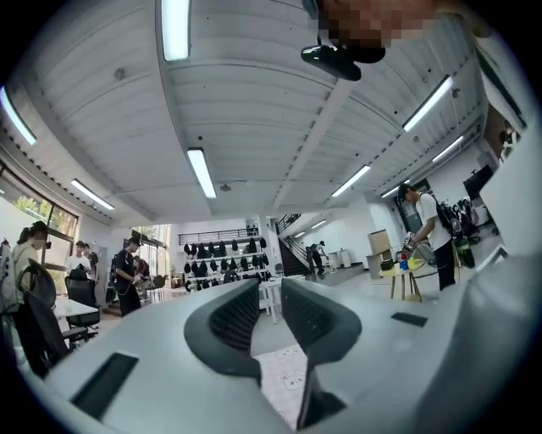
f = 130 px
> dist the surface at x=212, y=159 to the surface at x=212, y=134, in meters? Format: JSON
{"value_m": 0.502}
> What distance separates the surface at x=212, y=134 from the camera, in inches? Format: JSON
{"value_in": 60.3}
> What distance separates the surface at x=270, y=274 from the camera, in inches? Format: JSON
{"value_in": 113.5}
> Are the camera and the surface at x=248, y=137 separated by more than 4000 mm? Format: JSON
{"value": false}
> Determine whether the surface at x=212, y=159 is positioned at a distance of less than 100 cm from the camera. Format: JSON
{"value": false}
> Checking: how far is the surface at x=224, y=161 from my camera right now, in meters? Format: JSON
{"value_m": 2.070}
